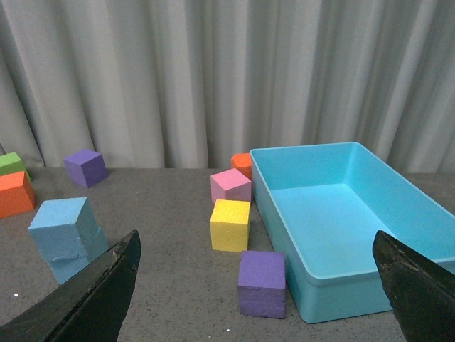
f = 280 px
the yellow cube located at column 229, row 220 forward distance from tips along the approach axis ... 25.8 centimetres.
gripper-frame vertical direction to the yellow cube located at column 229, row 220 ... Down.
